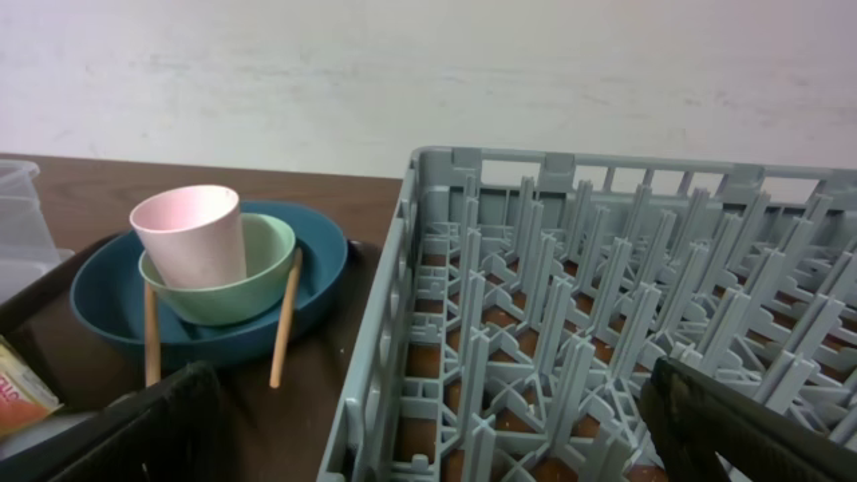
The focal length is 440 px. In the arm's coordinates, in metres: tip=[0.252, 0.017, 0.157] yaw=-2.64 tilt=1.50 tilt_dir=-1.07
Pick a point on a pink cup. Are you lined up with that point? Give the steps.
Pink cup: pixel (206, 233)
Where the gripper would land, going straight down: below the image
Error right in the image ≈ -0.154 m
Error up in the image ≈ 0.202 m
Image right, in the arm's axes = (cos(yaw), sin(yaw)) = (cos(-2.64), sin(-2.64)) = (-0.877, -0.481)
Image up, in the arm's axes = (-sin(yaw), cos(yaw)) = (0.481, -0.877)
Move = error right × image right + error up × image up = -0.154 × (-0.877, -0.481) + 0.202 × (0.481, -0.877) = (0.232, -0.103) m
Goal = tip + move = (0.252, 0.017) + (0.232, -0.103) = (0.484, -0.086) m
Distance to move = √(0.232² + (-0.103)²) = 0.254 m
Lined up (within 0.02 m)? 0.254 ≥ 0.02, so no
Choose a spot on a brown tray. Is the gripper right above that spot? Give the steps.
Brown tray: pixel (275, 421)
Where the gripper would land, going straight down: below the image
Error right in the image ≈ -0.095 m
Error up in the image ≈ 0.120 m
Image right, in the arm's axes = (cos(yaw), sin(yaw)) = (cos(-2.64), sin(-2.64)) = (-0.877, -0.481)
Image up, in the arm's axes = (-sin(yaw), cos(yaw)) = (0.481, -0.877)
Move = error right × image right + error up × image up = -0.095 × (-0.877, -0.481) + 0.120 × (0.481, -0.877) = (0.141, -0.060) m
Goal = tip + move = (0.252, 0.017) + (0.141, -0.060) = (0.393, -0.043) m
Distance to move = √(0.141² + (-0.060)²) = 0.153 m
Lined up (within 0.02 m)? 0.153 ≥ 0.02, so no
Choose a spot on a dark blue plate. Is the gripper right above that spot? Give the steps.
Dark blue plate: pixel (109, 281)
Where the gripper would land, going straight down: below the image
Error right in the image ≈ -0.250 m
Error up in the image ≈ 0.216 m
Image right, in the arm's axes = (cos(yaw), sin(yaw)) = (cos(-2.64), sin(-2.64)) = (-0.877, -0.481)
Image up, in the arm's axes = (-sin(yaw), cos(yaw)) = (0.481, -0.877)
Move = error right × image right + error up × image up = -0.250 × (-0.877, -0.481) + 0.216 × (0.481, -0.877) = (0.323, -0.069) m
Goal = tip + move = (0.252, 0.017) + (0.323, -0.069) = (0.575, -0.052) m
Distance to move = √(0.323² + (-0.069)²) = 0.330 m
Lined up (within 0.02 m)? 0.330 ≥ 0.02, so no
